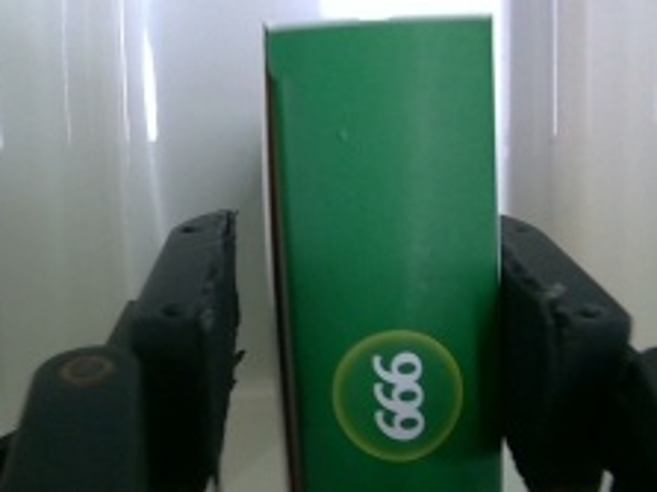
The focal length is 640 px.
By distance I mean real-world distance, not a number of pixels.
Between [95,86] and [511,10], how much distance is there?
14.1cm

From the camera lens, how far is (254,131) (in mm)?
213

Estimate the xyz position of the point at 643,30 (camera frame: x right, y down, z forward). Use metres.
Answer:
(0.108, -0.074, 0.222)

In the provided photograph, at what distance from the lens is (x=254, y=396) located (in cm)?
22.4

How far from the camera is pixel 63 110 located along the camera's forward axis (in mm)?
204

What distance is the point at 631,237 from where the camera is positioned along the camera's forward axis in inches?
9.05

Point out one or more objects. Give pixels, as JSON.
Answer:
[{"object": "green box", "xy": [387, 304]}]

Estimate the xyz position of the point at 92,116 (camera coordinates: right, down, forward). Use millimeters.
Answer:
(-77, -42, 204)

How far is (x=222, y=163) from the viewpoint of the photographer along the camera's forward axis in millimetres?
213

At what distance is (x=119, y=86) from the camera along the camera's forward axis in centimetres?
20.5

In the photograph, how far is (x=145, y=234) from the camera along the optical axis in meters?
0.212

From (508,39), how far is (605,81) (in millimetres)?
37

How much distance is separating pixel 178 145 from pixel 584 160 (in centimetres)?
14.0

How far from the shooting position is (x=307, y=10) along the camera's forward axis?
21.0 cm

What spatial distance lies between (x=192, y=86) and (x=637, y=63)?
6.00 inches
